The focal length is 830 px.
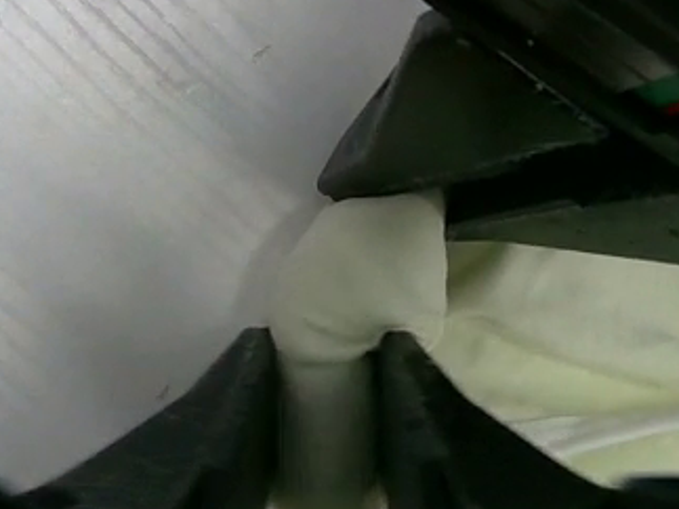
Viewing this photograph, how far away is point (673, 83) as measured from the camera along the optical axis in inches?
2.85

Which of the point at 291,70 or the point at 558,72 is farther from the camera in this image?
the point at 291,70

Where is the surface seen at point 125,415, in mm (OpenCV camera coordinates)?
(-40, 30, 153)

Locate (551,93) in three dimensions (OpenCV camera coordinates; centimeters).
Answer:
(2.1, -1.6, 8.1)

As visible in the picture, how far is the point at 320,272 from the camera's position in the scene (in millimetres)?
135

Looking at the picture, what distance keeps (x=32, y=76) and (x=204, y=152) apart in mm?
33

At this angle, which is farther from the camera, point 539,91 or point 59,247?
point 59,247

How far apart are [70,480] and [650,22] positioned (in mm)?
67

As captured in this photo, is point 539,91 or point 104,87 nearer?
point 539,91

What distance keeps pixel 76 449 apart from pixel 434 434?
0.083 meters

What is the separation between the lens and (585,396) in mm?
166

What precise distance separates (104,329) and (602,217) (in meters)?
0.091

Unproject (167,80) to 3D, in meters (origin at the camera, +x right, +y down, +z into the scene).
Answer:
(-0.032, -0.032, 0.152)

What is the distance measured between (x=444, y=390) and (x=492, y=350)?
0.053m

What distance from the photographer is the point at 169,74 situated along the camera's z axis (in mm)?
152

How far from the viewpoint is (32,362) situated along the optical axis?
0.487 feet

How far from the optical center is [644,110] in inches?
3.08

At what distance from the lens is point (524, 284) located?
158 mm

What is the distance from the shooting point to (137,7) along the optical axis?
150mm

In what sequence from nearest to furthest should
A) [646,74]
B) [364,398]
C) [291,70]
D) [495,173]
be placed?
[646,74]
[495,173]
[364,398]
[291,70]

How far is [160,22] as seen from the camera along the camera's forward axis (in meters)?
0.151

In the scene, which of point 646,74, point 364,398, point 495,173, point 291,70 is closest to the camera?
point 646,74

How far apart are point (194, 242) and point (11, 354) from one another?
3.8cm
